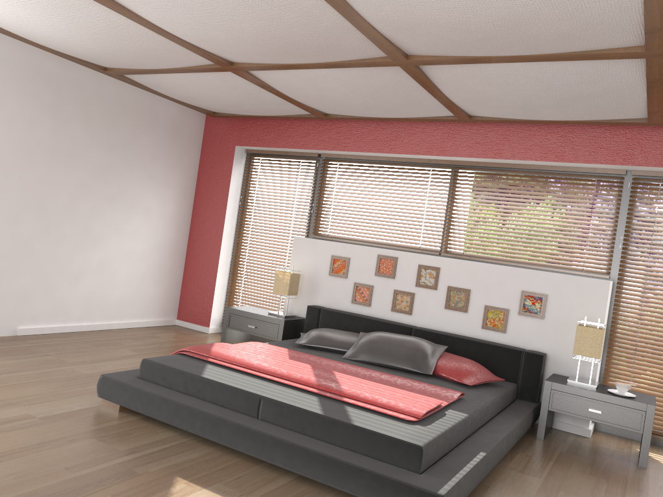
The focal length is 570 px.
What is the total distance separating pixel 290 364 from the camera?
3727 mm

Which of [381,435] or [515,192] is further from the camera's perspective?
[515,192]

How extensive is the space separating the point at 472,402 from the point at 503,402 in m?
0.54

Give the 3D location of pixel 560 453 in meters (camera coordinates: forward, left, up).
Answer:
(3.84, -1.53, -1.37)

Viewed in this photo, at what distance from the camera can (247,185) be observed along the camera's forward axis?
652cm

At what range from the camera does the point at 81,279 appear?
5.45 meters

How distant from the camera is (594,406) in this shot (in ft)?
13.0

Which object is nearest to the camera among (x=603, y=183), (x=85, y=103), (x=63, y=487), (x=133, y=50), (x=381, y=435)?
(x=63, y=487)

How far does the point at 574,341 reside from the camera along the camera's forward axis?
4.18 meters

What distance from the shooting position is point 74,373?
13.4 ft

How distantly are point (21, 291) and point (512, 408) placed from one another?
413 cm

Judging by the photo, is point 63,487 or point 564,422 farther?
point 564,422

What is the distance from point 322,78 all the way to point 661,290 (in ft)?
10.0

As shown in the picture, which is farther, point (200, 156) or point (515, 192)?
point (200, 156)

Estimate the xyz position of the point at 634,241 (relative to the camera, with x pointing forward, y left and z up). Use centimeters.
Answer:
(454, -240, 6)

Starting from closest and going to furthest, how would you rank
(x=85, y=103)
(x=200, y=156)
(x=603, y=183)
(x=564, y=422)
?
1. (x=564, y=422)
2. (x=603, y=183)
3. (x=85, y=103)
4. (x=200, y=156)

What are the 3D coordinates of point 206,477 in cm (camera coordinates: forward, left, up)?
(269, 58, -107)

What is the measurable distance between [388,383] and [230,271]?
3259 millimetres

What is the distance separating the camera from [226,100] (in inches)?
204

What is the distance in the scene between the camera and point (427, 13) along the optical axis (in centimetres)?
275

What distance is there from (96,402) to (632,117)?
412cm

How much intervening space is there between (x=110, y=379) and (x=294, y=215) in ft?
10.0

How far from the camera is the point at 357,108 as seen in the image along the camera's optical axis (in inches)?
189
